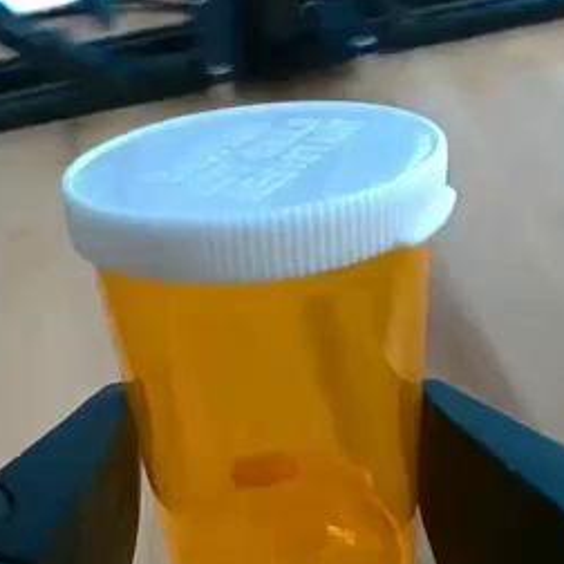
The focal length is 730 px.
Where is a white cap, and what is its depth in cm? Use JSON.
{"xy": [267, 193], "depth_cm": 7.6}
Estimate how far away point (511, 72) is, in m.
0.508
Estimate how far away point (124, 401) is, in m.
0.096
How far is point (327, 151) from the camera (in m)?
0.085
